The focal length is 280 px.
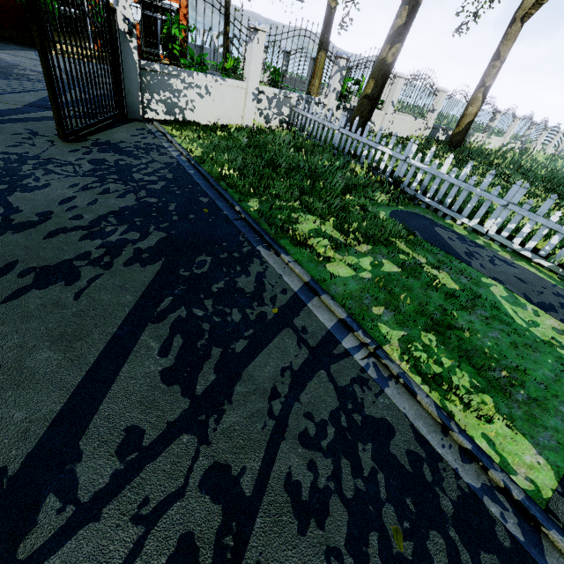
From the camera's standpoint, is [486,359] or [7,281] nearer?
[7,281]

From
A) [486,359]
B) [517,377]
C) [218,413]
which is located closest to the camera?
[218,413]

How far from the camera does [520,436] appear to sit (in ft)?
7.75

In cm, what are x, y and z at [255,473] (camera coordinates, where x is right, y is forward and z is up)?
(-17, 174, -119)

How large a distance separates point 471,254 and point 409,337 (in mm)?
2945

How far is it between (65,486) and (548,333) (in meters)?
4.93

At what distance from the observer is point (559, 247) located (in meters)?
5.48

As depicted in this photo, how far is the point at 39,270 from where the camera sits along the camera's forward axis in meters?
2.62

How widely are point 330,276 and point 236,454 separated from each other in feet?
7.70

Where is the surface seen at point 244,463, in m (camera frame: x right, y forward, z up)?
(-0.24, 1.77, -1.14)

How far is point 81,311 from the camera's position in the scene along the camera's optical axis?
2379 millimetres

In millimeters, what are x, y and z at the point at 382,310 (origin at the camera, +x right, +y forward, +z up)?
(1165, 3283, -333)

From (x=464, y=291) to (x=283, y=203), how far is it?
3189 millimetres

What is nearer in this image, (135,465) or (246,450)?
(135,465)

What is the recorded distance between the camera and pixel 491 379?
278cm

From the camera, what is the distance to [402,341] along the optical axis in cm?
296

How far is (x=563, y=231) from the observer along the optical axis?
4742 mm

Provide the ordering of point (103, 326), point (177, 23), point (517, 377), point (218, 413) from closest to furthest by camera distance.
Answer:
1. point (218, 413)
2. point (103, 326)
3. point (517, 377)
4. point (177, 23)

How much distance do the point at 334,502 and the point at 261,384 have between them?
0.88 m

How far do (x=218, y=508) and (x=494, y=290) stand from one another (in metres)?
4.40

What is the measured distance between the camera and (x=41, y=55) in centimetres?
425

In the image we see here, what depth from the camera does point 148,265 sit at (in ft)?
9.89

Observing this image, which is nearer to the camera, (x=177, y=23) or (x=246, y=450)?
(x=246, y=450)
